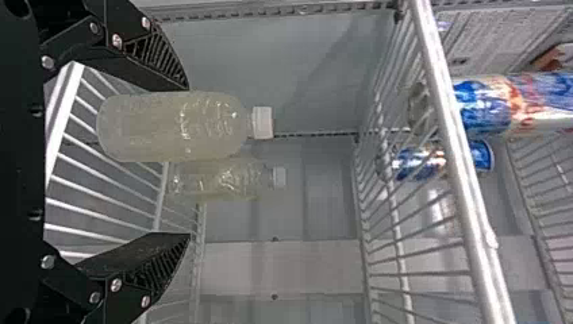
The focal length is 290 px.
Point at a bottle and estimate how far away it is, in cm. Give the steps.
Position in the image: (160, 126)
Edge pixels: (98, 129), (270, 122)
Size in the image = √((270 - 98)² + (129 - 122)²) = 172 px
Real size ≈ 15.5 cm
Depth = focal length · real size / size in the image = 290 · 15.5 / 172 = 26.1 cm
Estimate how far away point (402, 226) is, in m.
0.52
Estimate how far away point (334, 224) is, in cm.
52.7
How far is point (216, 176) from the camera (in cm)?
37.5
